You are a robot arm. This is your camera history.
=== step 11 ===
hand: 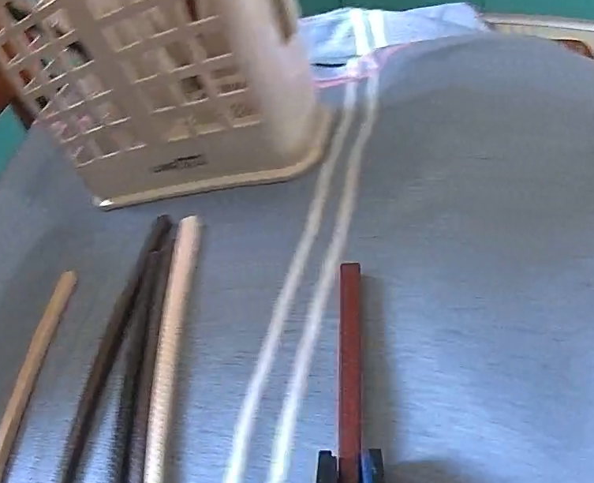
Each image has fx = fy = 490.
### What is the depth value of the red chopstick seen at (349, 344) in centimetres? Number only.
14.6

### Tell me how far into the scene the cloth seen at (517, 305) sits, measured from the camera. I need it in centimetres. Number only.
13.9

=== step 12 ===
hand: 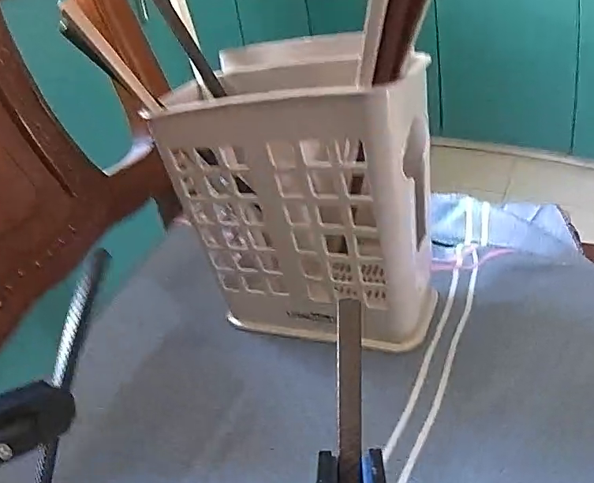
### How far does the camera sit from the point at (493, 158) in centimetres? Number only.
145.4

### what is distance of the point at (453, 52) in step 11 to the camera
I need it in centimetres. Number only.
21.9

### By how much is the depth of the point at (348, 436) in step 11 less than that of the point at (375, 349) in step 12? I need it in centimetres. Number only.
15.4

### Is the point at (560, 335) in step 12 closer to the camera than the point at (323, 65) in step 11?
Yes

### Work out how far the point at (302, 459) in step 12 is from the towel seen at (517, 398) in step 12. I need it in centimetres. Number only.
11.4

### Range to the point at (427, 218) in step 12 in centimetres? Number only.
27.2

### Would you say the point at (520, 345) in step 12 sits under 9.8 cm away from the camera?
No

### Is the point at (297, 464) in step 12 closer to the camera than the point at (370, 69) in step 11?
Yes

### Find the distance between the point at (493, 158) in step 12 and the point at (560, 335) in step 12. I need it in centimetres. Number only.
134.6

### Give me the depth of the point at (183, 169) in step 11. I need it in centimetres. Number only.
23.4

